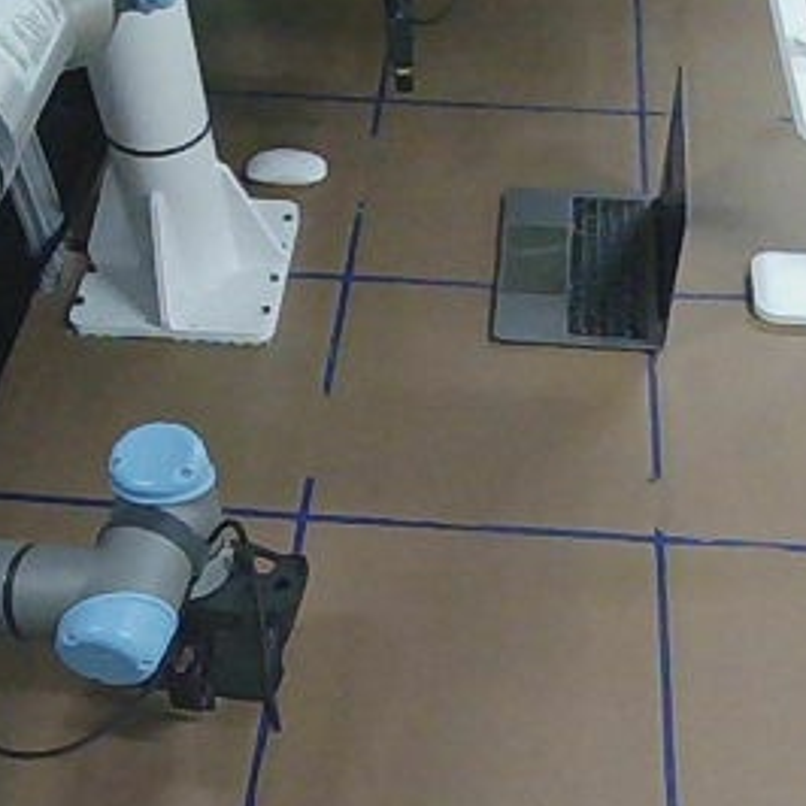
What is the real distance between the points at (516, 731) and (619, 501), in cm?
31.3
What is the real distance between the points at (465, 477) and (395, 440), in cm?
9.8
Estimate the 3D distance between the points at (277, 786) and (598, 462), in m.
0.526
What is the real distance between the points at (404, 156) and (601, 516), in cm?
69.6
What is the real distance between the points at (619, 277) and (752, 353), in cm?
20.5
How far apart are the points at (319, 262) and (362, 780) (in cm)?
74.8
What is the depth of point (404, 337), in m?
1.417
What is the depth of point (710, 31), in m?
1.836
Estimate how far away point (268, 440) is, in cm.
131.6
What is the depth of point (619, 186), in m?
1.588
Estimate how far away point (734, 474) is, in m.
1.293
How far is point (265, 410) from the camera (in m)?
1.347
